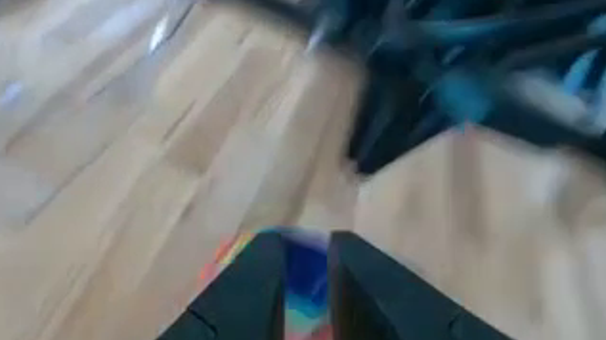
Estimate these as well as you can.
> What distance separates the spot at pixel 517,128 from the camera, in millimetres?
around 287 millimetres
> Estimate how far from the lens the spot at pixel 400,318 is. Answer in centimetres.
around 7.4 centimetres
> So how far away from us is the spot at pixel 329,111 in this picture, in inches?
around 26.8 inches
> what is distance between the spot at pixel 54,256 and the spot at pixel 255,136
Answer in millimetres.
around 246 millimetres
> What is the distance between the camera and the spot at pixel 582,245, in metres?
around 0.658 metres
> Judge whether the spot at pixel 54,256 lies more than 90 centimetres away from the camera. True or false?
false
